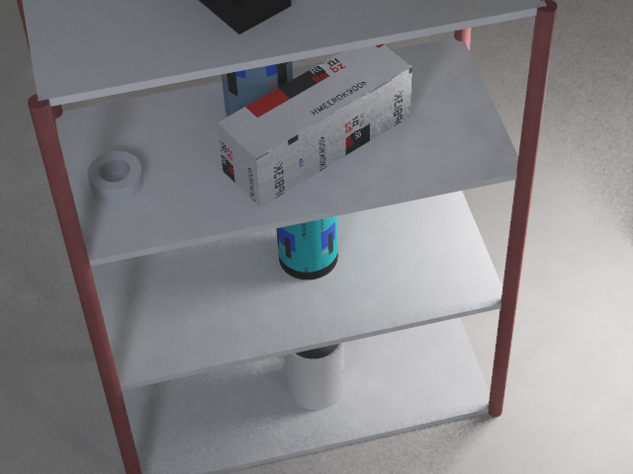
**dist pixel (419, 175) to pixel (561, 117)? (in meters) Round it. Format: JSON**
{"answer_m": 0.7}

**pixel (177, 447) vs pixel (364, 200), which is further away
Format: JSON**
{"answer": "pixel (177, 447)"}

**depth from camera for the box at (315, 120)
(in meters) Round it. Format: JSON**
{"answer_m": 1.4}

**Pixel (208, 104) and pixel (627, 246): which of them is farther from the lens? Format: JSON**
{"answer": "pixel (627, 246)"}

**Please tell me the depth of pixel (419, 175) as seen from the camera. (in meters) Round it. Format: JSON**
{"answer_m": 1.4}

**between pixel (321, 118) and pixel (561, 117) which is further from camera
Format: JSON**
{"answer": "pixel (561, 117)"}

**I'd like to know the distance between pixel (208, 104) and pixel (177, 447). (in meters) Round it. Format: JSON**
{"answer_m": 0.5}

